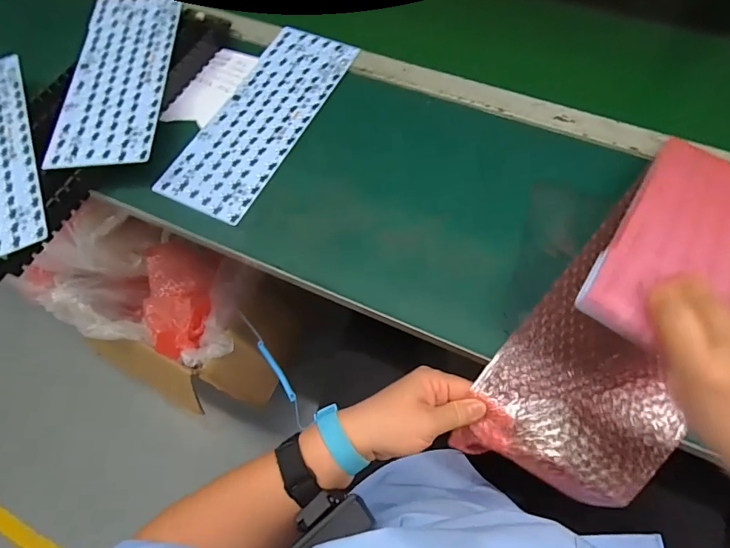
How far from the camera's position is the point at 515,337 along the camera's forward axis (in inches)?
15.52

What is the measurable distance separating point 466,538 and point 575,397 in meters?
0.191

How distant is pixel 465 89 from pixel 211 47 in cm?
35.2

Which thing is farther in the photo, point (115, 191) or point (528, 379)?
point (115, 191)

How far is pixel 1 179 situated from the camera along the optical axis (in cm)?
47.5

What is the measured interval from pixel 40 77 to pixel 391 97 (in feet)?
1.783

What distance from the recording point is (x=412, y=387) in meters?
0.369

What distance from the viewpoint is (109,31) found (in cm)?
57.5

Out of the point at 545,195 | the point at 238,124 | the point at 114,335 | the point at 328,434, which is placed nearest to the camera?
the point at 328,434

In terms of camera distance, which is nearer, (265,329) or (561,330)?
(561,330)

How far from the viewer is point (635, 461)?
14.02 inches

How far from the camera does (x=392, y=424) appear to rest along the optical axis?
1.163ft

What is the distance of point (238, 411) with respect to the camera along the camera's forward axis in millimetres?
951

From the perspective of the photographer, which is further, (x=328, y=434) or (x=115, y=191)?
(x=115, y=191)

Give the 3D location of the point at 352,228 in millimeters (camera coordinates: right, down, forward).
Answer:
(-14, -53, 485)

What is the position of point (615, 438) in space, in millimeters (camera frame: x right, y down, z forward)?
(215, 141, 360)

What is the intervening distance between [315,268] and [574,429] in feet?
0.955

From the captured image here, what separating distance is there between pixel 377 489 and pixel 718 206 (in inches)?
17.43

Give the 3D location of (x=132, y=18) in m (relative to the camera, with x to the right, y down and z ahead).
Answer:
(-0.324, -0.357, 0.586)

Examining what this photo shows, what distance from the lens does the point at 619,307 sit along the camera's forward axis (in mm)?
296

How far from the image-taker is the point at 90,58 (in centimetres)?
55.2

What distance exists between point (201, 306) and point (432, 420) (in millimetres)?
558

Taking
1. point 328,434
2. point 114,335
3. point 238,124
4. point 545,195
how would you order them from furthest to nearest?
point 114,335 → point 238,124 → point 545,195 → point 328,434
